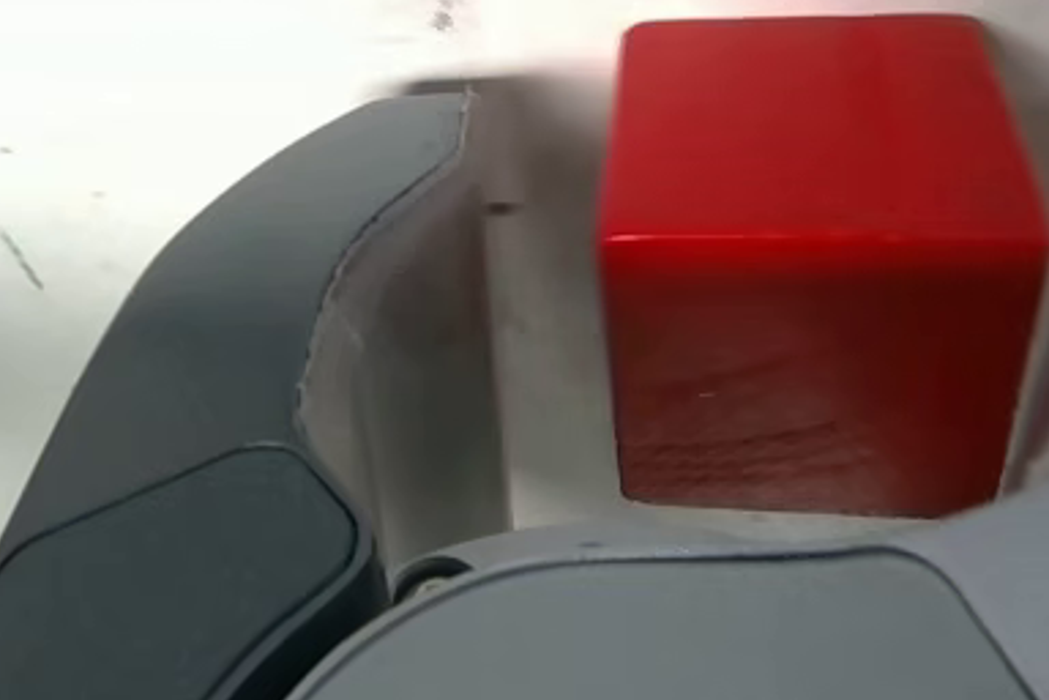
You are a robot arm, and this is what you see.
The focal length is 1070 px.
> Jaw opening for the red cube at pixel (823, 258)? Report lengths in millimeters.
37 mm
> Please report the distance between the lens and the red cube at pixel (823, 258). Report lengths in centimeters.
9 cm
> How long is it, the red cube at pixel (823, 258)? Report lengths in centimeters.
5 cm
